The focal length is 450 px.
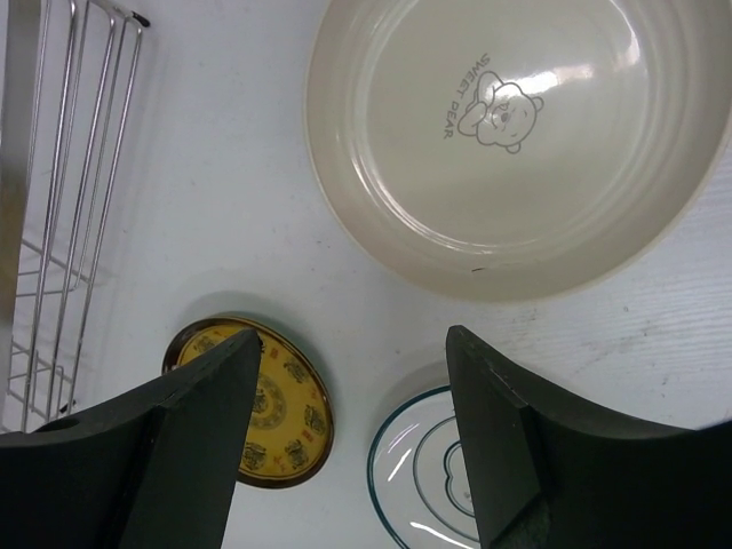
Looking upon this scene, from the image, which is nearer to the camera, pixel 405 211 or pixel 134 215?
pixel 405 211

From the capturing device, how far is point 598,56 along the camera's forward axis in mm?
231

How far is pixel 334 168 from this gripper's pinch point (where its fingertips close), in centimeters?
13.9

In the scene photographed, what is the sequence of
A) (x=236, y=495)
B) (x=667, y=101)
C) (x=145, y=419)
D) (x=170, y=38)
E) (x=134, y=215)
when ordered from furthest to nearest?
1. (x=236, y=495)
2. (x=134, y=215)
3. (x=170, y=38)
4. (x=667, y=101)
5. (x=145, y=419)

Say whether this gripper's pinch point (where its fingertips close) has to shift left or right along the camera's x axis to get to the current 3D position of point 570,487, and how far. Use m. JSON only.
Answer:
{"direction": "right", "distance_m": 0.032}

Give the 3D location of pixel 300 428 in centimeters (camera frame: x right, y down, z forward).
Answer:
(-5.3, 11.7, 35.0)

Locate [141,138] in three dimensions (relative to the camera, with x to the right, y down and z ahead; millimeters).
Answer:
(-164, -101, 325)

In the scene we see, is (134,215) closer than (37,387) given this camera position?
Yes

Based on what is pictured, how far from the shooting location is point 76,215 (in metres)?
0.35

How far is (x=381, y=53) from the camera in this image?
258 millimetres

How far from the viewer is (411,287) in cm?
29.9

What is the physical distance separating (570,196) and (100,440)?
0.830 feet

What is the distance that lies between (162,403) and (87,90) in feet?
1.08

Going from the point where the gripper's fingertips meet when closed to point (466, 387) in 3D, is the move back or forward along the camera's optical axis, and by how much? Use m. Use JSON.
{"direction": "back", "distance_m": 0.030}

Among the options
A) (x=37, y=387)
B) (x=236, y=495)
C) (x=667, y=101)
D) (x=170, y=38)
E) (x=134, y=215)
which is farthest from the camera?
(x=37, y=387)

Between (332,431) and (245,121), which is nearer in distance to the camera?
(245,121)

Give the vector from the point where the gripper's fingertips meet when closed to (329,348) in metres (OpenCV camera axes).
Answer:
(-0.023, 0.032, 0.182)

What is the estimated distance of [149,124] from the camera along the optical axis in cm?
31.9

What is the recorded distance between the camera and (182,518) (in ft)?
0.28

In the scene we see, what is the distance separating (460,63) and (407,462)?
0.28 meters

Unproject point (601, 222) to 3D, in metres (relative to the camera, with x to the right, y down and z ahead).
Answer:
(0.128, -0.031, 0.248)

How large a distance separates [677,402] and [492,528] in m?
0.24

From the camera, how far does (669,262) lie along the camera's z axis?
0.25 m

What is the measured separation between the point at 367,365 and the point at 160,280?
0.587 feet

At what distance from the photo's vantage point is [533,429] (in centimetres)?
7.2

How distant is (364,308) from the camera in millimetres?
313

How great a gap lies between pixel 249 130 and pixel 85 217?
0.17 m
